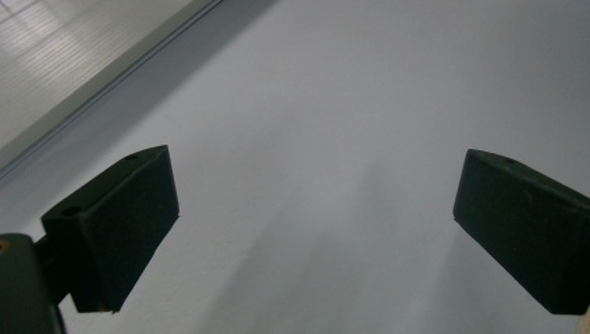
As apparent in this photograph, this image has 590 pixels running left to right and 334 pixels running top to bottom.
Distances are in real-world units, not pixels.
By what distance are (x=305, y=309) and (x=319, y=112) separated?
0.106 m

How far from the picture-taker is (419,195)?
5.73 inches

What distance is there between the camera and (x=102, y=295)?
0.065 meters

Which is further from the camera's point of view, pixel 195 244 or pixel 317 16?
pixel 317 16

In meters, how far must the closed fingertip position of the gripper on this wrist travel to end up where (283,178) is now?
0.048

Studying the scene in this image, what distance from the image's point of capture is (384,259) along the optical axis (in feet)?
0.431

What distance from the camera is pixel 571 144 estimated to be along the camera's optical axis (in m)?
0.154

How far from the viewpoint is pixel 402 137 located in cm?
16.3

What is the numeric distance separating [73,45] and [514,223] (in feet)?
0.858

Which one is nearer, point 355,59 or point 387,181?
point 387,181

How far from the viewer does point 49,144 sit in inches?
7.08

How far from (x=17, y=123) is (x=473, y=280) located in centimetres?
24.8

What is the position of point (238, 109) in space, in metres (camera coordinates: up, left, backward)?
(0.035, 0.034, -0.183)

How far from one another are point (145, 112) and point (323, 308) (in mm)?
154

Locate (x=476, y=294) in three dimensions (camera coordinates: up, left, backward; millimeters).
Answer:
(-52, -74, -122)

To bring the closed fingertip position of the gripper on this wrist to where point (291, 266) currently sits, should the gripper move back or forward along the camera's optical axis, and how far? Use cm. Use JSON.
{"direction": "forward", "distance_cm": 2.2}

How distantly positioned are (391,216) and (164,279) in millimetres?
107

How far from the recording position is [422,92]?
0.178 m

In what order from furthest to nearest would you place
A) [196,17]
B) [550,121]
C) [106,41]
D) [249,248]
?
[196,17], [106,41], [550,121], [249,248]

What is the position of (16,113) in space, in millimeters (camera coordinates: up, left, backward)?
(31, 163, -175)

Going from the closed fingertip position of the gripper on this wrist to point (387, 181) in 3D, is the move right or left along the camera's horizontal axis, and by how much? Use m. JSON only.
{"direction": "right", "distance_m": 0.036}

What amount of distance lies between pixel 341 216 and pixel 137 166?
0.307ft

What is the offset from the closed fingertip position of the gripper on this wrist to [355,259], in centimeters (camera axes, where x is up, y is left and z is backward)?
(-3.9, -1.7, -2.1)

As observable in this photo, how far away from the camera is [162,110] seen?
187 mm

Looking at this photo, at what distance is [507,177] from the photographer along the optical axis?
72 millimetres

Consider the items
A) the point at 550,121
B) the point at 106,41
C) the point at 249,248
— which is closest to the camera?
the point at 249,248

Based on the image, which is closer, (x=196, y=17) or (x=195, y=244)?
(x=195, y=244)
